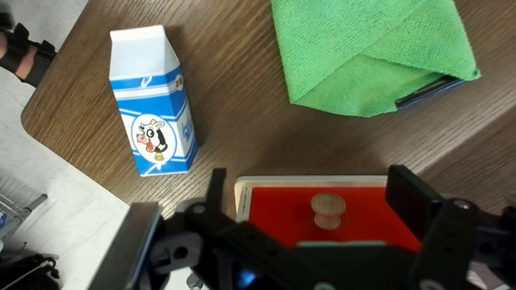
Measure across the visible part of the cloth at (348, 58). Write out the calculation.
True size ≈ 12.8 cm
Edges: (281, 58), (473, 58)
Size in pixels = 473 - 281 = 192 px
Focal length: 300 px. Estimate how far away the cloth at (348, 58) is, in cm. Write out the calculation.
Distance from the camera = focal length × true size / size in pixels = 300 × 12.8 / 192 = 20.0 cm
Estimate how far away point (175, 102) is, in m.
0.208
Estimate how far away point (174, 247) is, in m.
0.103
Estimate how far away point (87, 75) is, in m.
0.242
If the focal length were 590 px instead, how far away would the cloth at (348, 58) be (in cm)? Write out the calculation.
Distance from the camera = focal length × true size / size in pixels = 590 × 12.8 / 192 = 39.3 cm
